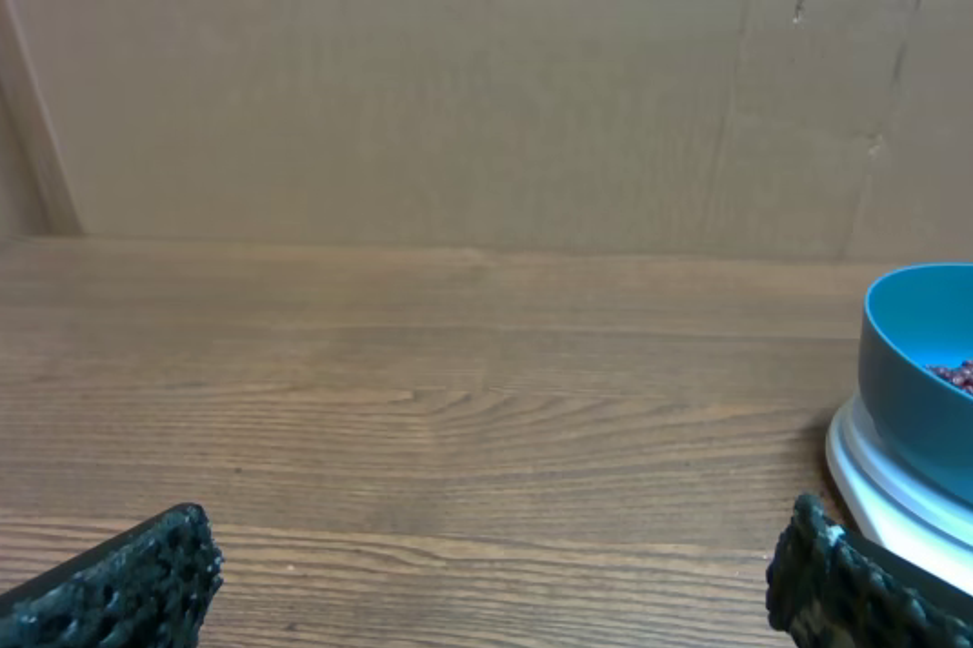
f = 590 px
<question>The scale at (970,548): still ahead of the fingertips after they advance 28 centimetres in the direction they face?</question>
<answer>No.</answer>
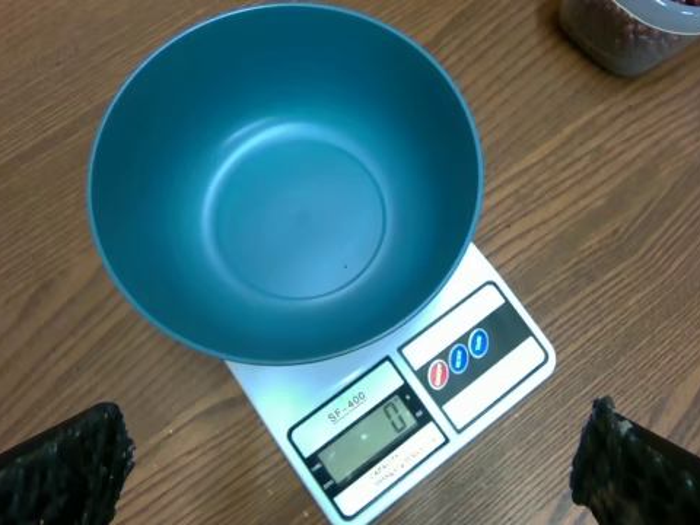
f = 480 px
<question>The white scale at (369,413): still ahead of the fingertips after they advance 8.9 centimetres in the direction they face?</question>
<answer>Yes.</answer>
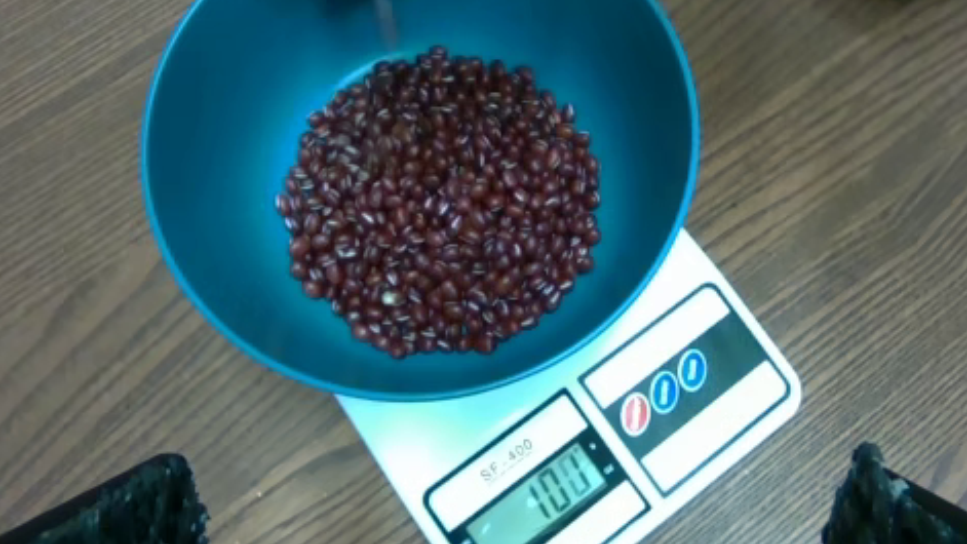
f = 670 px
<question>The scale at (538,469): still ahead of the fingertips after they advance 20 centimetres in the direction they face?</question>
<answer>No.</answer>
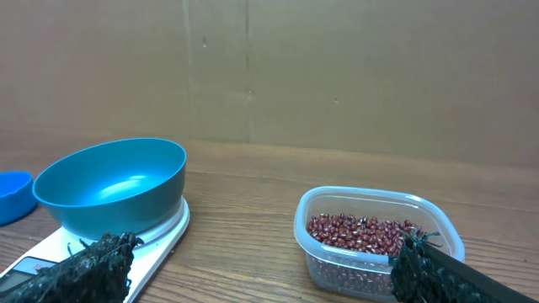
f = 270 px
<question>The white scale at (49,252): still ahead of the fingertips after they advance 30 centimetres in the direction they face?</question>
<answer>No.</answer>
